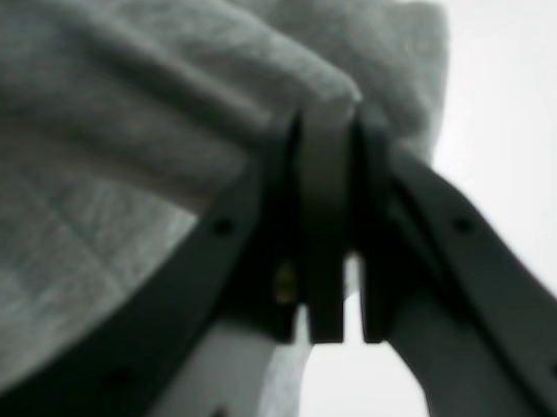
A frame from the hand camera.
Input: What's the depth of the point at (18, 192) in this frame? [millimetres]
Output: 149 millimetres
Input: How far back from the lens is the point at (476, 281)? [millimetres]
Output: 72 millimetres
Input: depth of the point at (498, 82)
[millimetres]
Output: 209 millimetres
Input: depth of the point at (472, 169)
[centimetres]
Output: 21.9 centimetres
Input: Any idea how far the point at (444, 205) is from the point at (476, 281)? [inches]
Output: 0.7 inches
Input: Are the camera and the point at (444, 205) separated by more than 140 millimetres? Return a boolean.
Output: false
